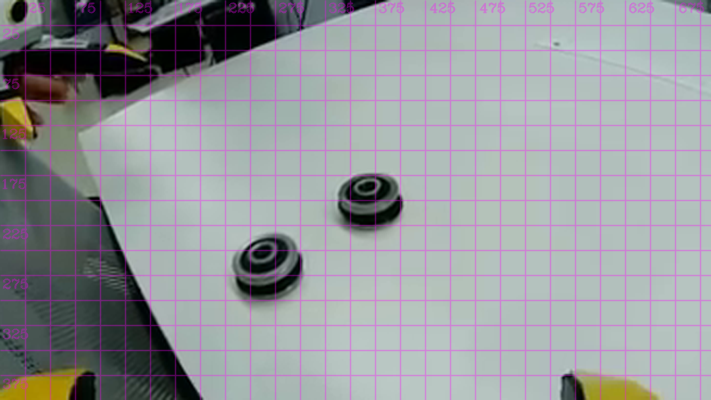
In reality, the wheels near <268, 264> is 43 millimeters wide.
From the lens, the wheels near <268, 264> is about 240 millimeters away.
